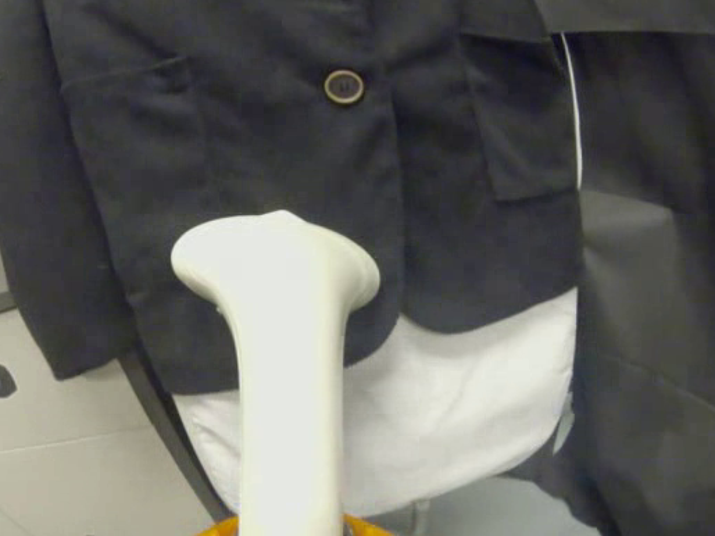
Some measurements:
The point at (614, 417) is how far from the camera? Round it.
Somewhere near 35 in.

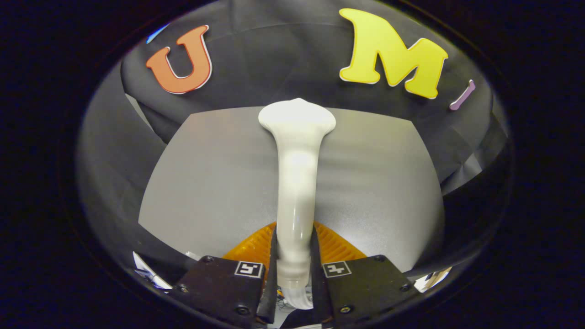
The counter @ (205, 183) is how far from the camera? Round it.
Somewhere near 7 in.

